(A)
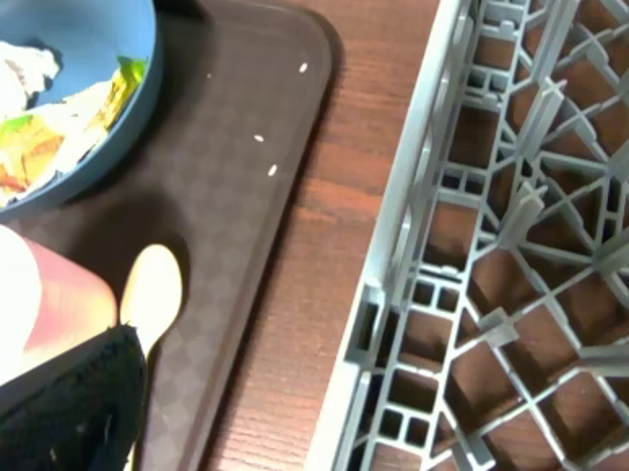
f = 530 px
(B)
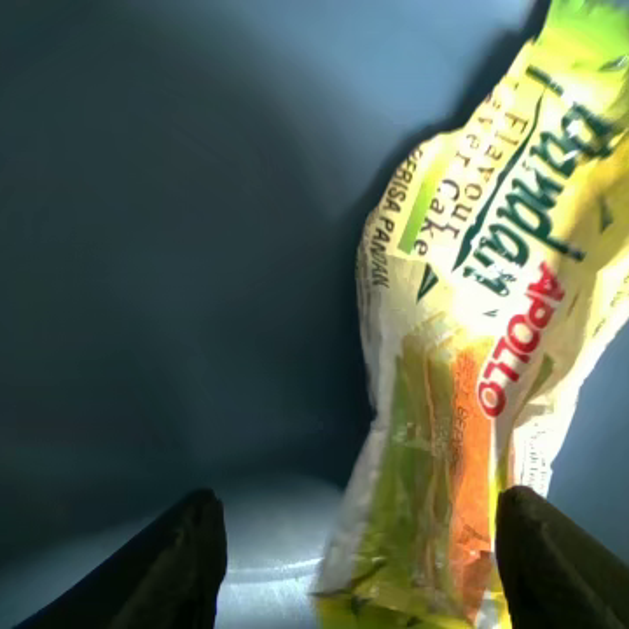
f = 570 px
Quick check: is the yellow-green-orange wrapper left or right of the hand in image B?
right
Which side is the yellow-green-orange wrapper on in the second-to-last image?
left
